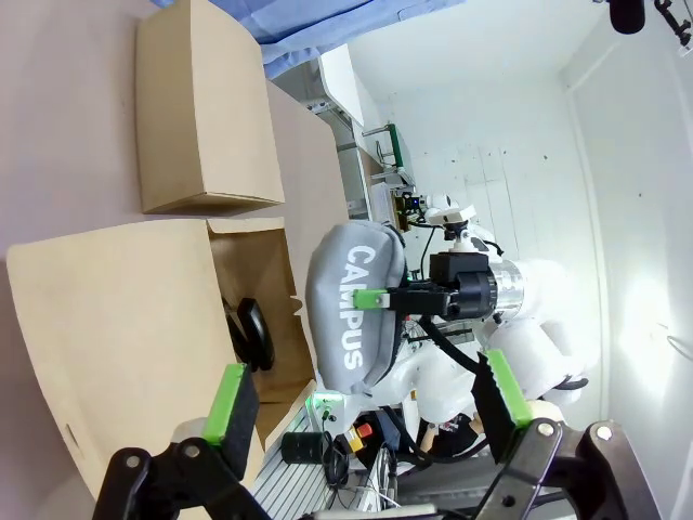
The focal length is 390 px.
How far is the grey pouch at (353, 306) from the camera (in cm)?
47.1
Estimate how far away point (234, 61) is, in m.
0.418
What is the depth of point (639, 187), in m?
2.196
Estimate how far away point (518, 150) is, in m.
3.255
